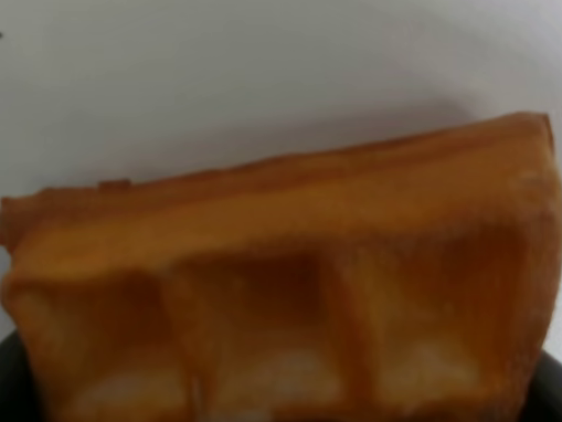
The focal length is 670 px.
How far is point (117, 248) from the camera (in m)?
0.091
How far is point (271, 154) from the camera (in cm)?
11.1
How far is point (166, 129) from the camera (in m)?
0.111
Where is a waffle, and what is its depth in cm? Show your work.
Pixel: (289, 292)
Edge pixels: (30, 362), (558, 277)
Apparent size = √((558 - 30)² + (362 - 277)²) = 535 px
Actual size ≈ 7.0 cm
Depth = focal length · actual size / apparent size = 670 · 7.0 / 535 = 8.8 cm
